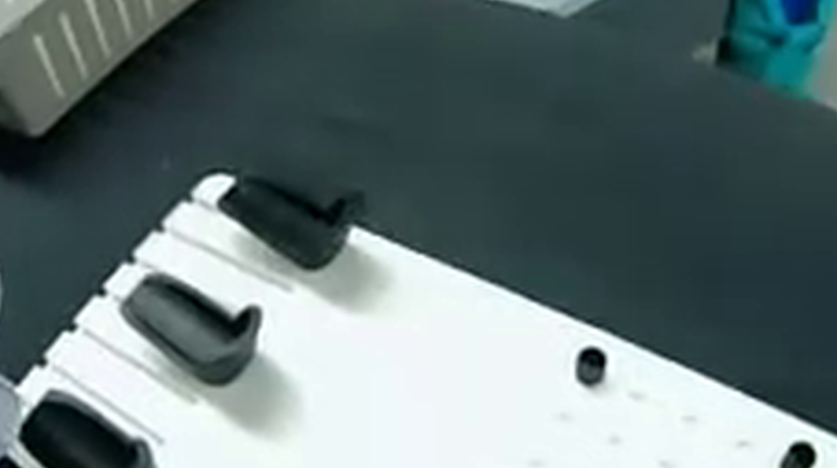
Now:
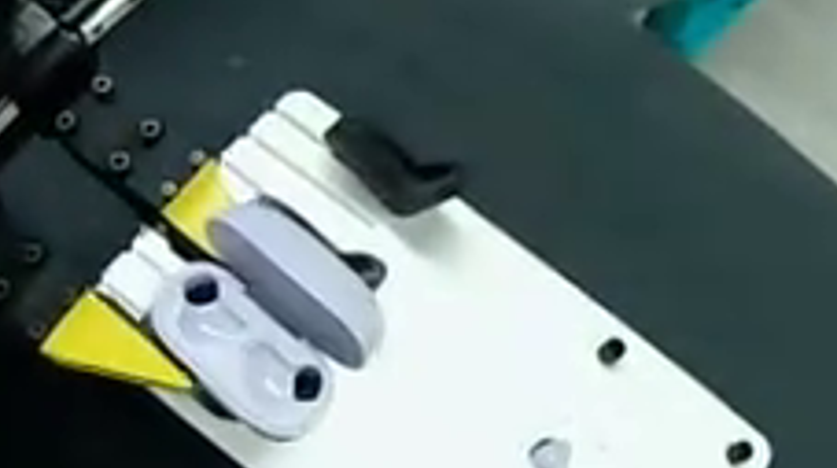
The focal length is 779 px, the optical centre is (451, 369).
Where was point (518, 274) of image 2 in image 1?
[460, 300]
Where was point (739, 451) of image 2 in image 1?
[797, 459]
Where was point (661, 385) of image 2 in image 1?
[669, 394]
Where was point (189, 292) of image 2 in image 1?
out of view
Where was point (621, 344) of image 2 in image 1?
[601, 353]
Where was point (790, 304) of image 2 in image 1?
out of view
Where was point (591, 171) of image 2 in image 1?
[555, 176]
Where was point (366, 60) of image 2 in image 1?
[294, 129]
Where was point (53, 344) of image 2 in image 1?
out of view
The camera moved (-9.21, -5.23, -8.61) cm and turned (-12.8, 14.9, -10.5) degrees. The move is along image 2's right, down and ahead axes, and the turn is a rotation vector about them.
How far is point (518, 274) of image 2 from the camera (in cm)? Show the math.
Match in image 1: (460, 300)
Lens distortion: small
Corrected for the turn = (460, 300) rotated by (12.8, -14.9, 10.5) degrees = (280, 97)
Parallax in x = 280 − 518 = -238 px
Pixels from centre = 280 − 451 = -171 px
Depth = (focal length × move right − pixels from centre × move ahead) / parallax = (779 × (-9.21) − (-171) × (-8.61)) / (-238) = (-7174.59 − 1472.31) / (-238) = -8646.9 / (-238) = 36.3 cm
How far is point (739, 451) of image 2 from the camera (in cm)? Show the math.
Match in image 1: (797, 459)
Lens distortion: too large to triangulate
Estimated depth ≈ 35.5 cm
